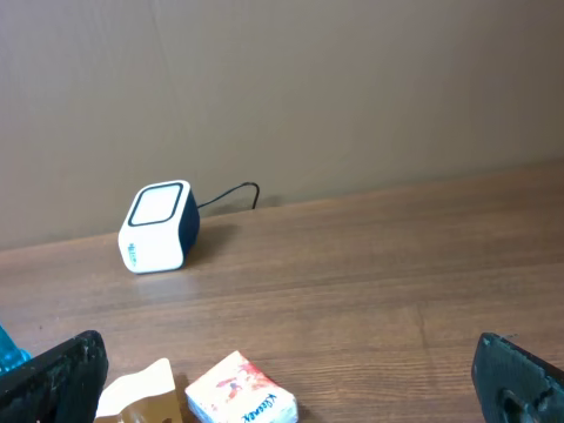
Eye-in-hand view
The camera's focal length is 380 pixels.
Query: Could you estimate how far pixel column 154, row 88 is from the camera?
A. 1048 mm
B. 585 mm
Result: B
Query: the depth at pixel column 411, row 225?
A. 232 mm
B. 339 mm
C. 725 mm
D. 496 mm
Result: D
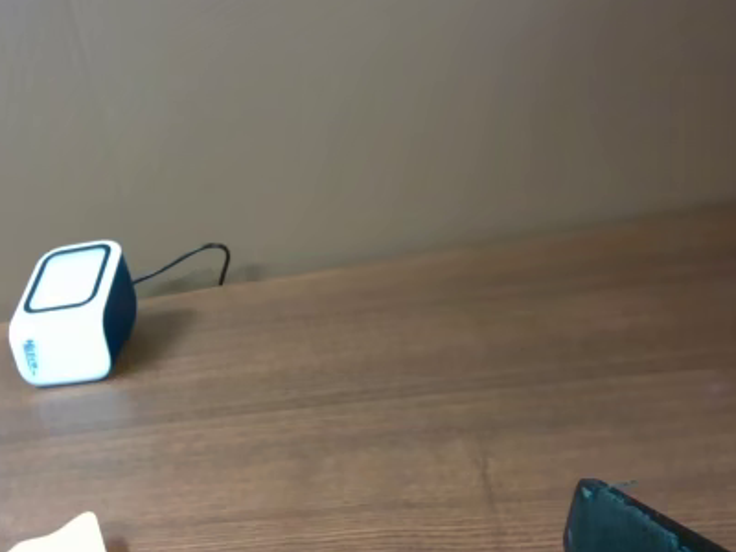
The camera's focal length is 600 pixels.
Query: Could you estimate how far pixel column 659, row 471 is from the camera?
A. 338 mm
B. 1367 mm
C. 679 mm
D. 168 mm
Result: A
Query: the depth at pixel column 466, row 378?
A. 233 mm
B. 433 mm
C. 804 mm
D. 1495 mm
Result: B
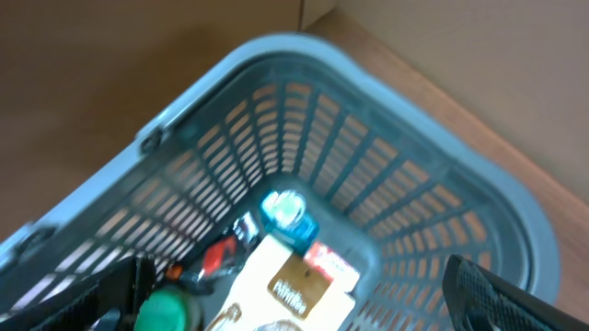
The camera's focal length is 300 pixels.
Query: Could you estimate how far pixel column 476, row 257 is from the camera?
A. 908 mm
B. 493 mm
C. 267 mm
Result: C
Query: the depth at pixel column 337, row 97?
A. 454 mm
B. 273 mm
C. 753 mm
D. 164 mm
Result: B
